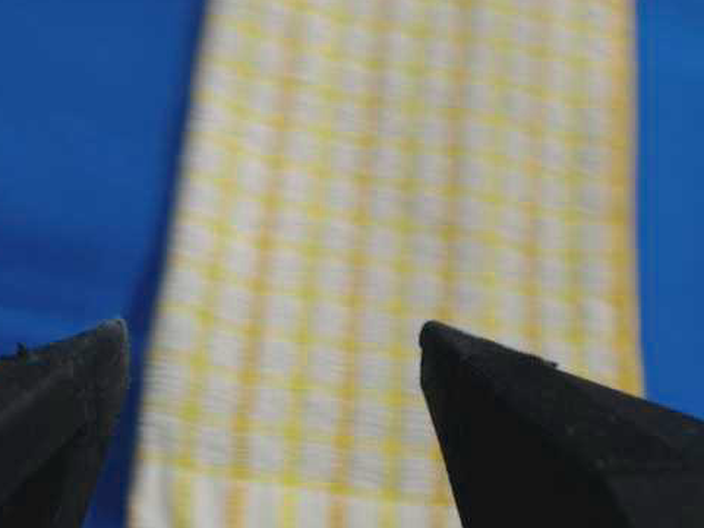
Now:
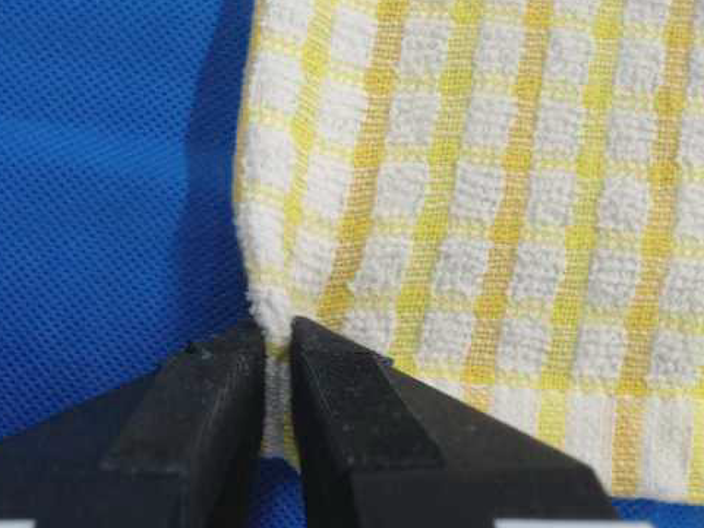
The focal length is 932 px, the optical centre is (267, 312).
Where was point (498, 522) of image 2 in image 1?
on the gripper
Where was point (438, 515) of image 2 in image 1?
on the gripper
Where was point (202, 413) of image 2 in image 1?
on the gripper
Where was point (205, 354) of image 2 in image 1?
on the gripper
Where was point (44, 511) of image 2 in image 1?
on the gripper
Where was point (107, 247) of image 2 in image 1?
hidden
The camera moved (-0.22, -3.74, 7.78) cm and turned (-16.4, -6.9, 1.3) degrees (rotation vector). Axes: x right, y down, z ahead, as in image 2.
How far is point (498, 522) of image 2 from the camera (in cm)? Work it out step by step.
In image 1: it moves with the camera, so can't triangulate
Depth ~ 7.6 cm
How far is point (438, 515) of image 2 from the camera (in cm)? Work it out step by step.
In image 1: it moves with the camera, so can't triangulate
Depth ~ 7.8 cm
